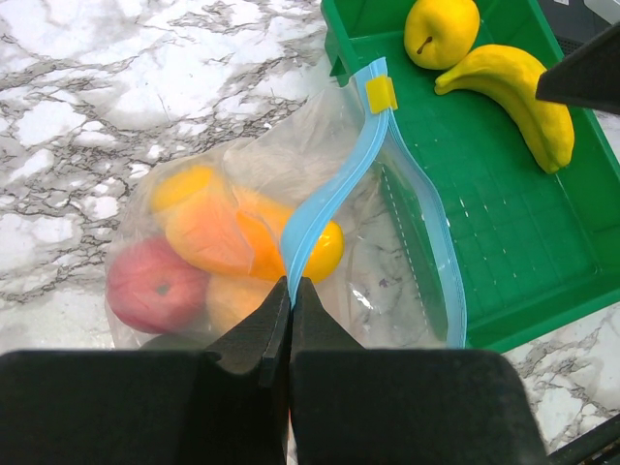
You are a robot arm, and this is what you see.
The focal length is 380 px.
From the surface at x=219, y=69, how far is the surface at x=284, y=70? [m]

0.068

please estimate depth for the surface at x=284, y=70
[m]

0.408

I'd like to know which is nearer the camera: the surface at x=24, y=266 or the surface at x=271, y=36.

surface at x=24, y=266

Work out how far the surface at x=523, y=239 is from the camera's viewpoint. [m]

0.411

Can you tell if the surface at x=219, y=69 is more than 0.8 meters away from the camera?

no

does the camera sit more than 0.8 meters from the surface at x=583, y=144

no

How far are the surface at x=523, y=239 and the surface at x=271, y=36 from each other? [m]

0.355

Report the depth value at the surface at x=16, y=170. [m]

0.332

